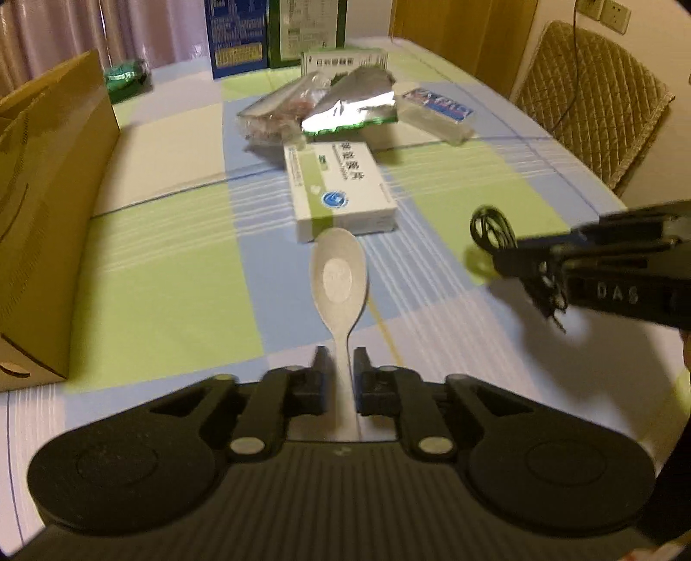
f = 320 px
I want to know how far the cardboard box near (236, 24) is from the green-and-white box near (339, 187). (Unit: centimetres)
about 34.9 centimetres

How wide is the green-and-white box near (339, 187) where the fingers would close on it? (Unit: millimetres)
about 67 millimetres

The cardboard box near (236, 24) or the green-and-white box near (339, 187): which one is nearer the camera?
the green-and-white box

